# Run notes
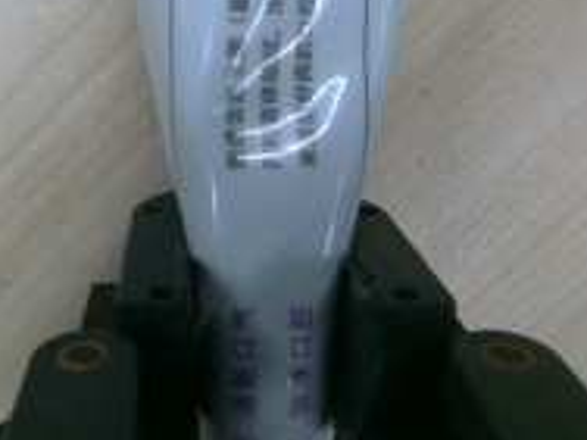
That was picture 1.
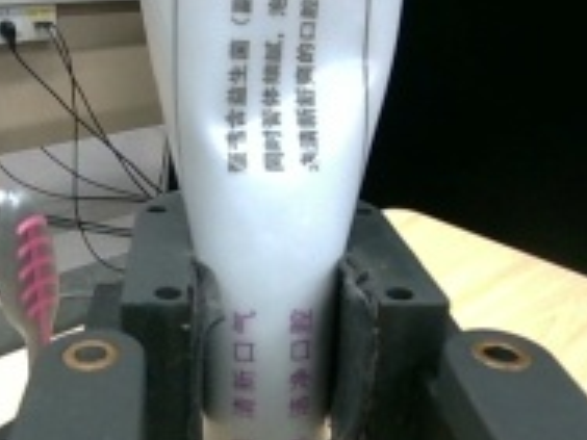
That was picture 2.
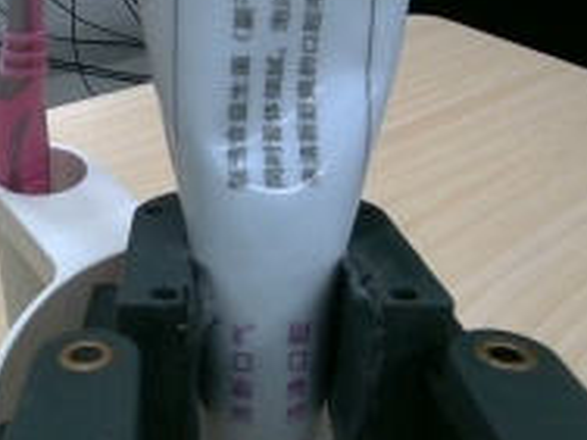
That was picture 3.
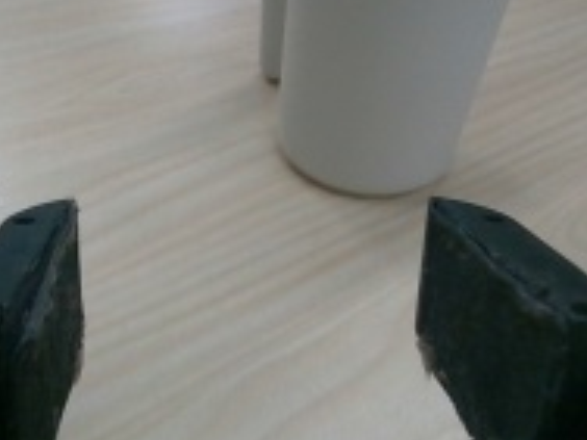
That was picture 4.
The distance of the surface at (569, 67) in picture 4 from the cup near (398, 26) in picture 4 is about 18 cm.
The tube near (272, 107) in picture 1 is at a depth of 7 cm.
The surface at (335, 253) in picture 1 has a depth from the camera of 8 cm.
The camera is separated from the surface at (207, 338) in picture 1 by 8 cm.
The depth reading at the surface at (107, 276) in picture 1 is 10 cm.
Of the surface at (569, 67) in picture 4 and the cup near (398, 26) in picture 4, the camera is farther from the surface at (569, 67) in picture 4.
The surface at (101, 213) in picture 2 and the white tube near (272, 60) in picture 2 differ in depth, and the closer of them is the white tube near (272, 60) in picture 2.
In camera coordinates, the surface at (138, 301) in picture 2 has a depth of 7 cm.
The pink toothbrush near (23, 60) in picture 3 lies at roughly 12 cm from the camera.
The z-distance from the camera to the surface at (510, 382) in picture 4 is 8 cm.
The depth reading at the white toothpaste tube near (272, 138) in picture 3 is 8 cm.
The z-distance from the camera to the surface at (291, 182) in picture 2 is 8 cm.
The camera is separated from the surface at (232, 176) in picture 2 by 8 cm.
